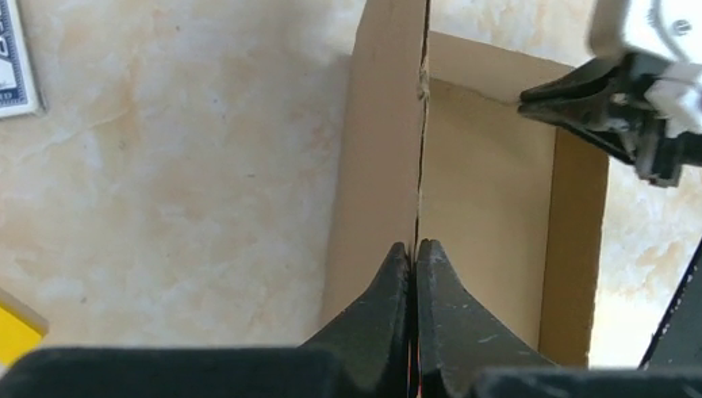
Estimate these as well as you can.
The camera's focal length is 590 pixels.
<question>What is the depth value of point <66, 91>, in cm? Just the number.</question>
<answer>39.3</answer>
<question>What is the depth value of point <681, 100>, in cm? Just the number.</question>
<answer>18.7</answer>
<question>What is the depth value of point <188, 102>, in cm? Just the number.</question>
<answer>41.0</answer>
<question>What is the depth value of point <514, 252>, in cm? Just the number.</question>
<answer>46.1</answer>
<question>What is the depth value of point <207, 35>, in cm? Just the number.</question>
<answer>41.4</answer>
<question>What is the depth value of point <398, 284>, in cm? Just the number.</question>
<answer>11.0</answer>
